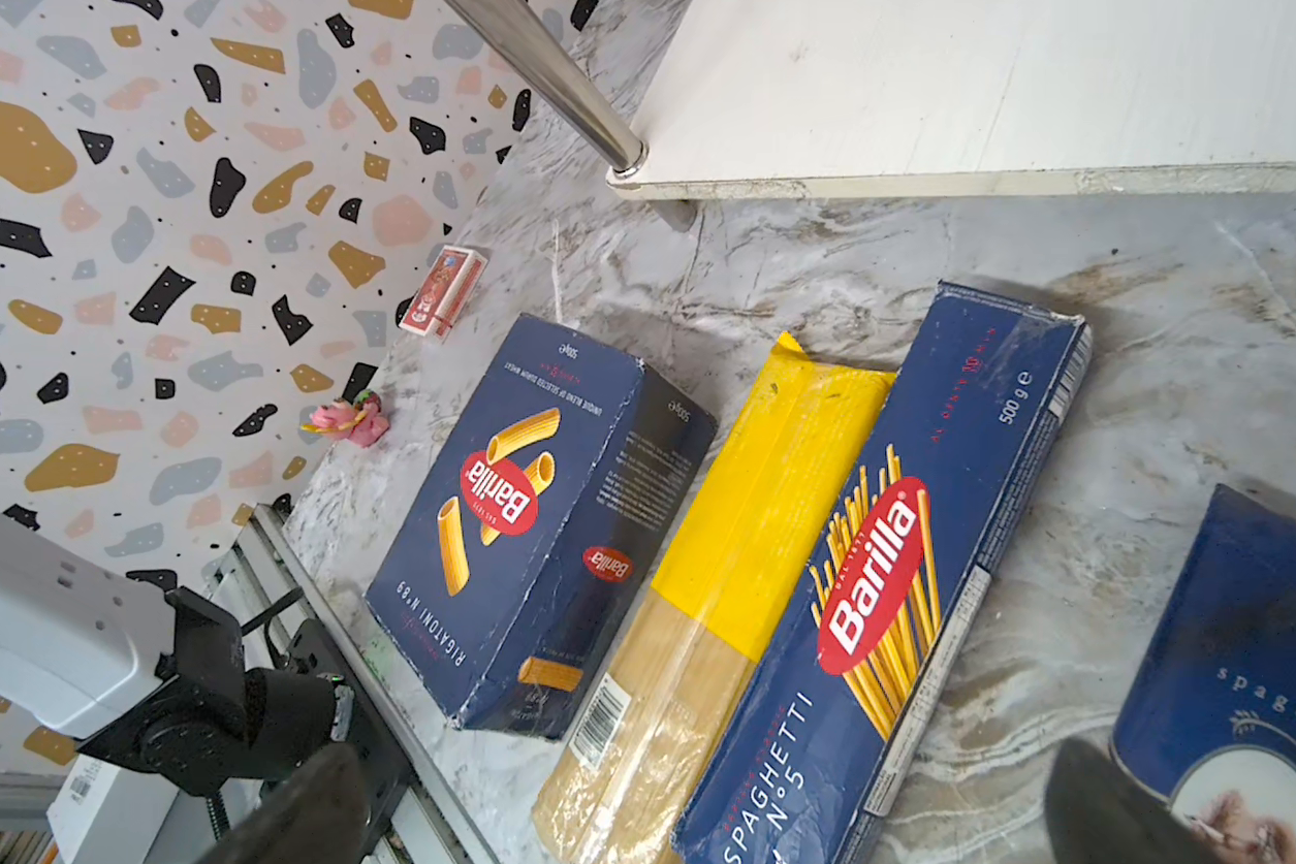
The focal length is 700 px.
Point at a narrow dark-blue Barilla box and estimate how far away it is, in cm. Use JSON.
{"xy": [799, 786], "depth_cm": 26.9}
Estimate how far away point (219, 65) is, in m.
0.62
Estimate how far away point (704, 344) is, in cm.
45.9
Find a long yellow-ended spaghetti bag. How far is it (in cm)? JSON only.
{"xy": [649, 730], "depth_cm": 33.2}
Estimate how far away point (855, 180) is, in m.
0.36
